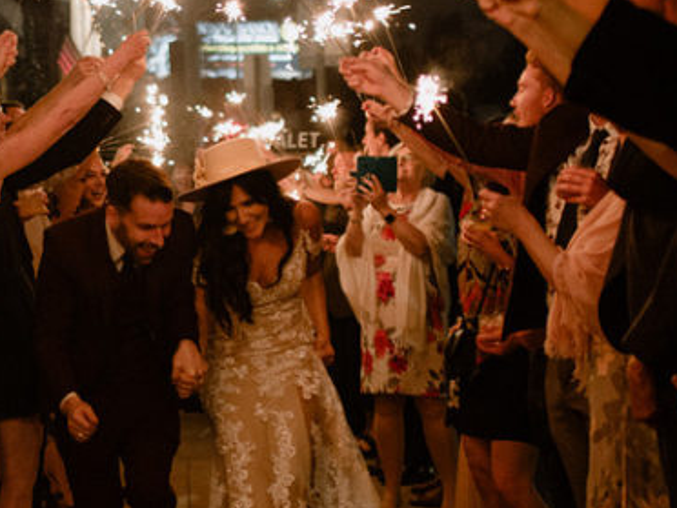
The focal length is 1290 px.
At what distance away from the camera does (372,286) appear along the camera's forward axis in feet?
30.3

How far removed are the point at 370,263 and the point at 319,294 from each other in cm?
251

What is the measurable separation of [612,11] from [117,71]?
4.00 m

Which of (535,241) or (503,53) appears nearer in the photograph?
(535,241)

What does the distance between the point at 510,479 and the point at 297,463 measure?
106cm

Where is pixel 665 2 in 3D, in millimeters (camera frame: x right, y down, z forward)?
(964, -753, 4098)

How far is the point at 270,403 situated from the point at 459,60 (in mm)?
21910

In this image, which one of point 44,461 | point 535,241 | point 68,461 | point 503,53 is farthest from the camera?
point 503,53

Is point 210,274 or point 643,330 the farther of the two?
point 210,274

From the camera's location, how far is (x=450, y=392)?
7424mm

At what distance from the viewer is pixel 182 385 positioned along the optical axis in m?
6.24

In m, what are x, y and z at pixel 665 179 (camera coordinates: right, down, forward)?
(0.97, -0.22, 4.09)

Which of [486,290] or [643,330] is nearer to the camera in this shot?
[643,330]

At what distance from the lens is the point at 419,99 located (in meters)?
5.36

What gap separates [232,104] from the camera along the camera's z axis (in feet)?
95.4

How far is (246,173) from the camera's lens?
21.0 ft

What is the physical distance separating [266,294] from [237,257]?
0.23 metres

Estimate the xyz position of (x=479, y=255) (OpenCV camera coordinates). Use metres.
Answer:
(0.74, 0.01, 7.14)

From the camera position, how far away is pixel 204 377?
6459mm

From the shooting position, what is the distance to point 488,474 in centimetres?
662

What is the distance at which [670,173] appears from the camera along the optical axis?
382cm

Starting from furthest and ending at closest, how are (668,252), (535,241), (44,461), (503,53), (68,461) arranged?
(503,53) > (44,461) > (68,461) > (535,241) > (668,252)

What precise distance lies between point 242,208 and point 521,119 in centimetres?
138
